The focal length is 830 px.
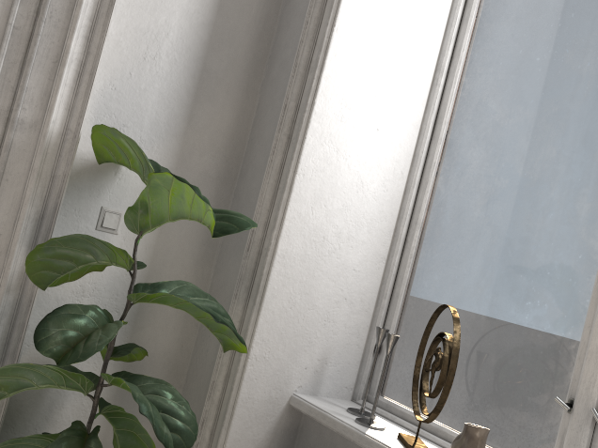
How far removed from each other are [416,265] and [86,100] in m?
1.23

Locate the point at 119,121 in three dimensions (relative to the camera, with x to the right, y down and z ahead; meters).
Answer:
(-0.59, -0.34, 2.72)

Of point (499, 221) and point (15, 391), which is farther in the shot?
point (499, 221)

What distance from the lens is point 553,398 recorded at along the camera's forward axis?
233cm

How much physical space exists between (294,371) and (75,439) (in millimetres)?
778

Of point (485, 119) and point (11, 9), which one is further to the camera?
point (485, 119)

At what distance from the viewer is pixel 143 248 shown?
2825 millimetres

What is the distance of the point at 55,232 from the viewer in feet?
8.70

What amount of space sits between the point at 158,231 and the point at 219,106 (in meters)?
0.49

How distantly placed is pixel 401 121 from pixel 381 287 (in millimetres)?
585

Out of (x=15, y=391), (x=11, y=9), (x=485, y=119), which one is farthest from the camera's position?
(x=485, y=119)

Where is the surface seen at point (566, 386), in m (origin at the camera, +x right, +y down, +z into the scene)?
(0.73, 0.44, 2.31)

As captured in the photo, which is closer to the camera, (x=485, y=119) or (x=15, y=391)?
(x=15, y=391)

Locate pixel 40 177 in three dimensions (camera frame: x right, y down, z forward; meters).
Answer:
(-0.81, -0.14, 2.60)

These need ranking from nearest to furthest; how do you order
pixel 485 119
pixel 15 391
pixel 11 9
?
pixel 15 391 < pixel 11 9 < pixel 485 119

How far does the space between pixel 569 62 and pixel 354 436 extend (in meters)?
1.30

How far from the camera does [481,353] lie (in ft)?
8.44

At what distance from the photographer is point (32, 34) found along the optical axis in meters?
2.60

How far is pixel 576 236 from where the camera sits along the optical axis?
238 centimetres

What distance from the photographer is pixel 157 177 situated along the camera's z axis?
226 cm

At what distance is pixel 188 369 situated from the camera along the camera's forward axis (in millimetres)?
2971

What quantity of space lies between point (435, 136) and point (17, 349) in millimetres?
1562

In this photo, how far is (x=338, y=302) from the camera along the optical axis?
285 centimetres
